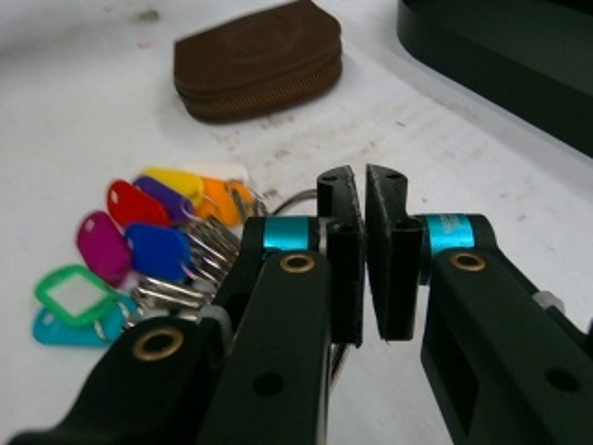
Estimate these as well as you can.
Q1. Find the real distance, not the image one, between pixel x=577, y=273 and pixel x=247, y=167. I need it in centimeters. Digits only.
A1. 16.5

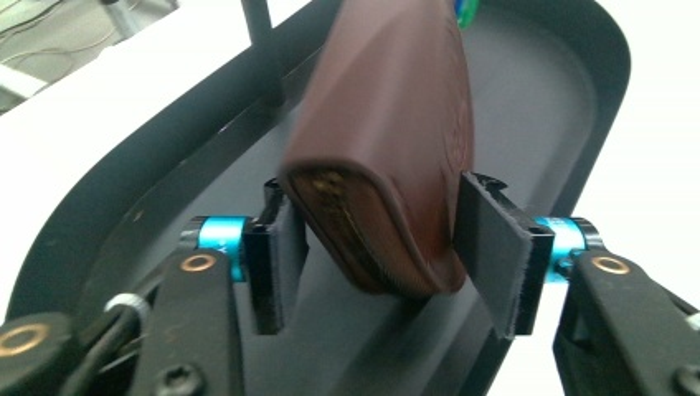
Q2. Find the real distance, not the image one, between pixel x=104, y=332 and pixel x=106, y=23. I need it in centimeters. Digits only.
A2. 172.3

